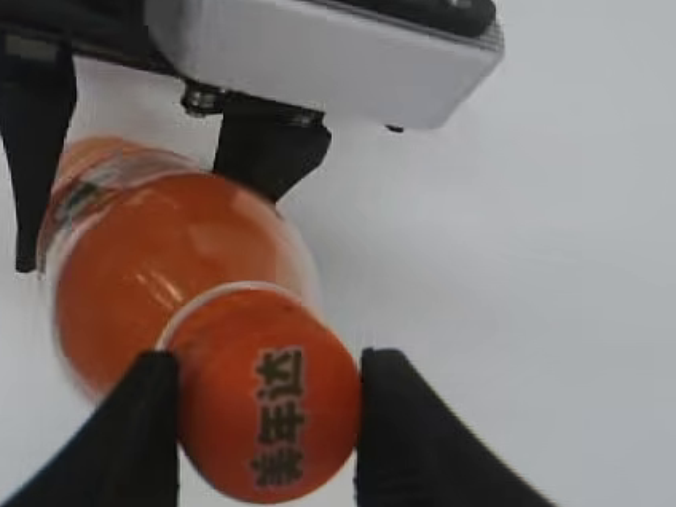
| sensor-to-orange cap @ (268,408) distance | 10.9 centimeters |
| the point at (349,50) range from camera | 15.2 centimeters |
| the point at (542,13) z distance from camera | 38.6 centimeters |
| the point at (426,37) z-depth | 15.6 centimeters |
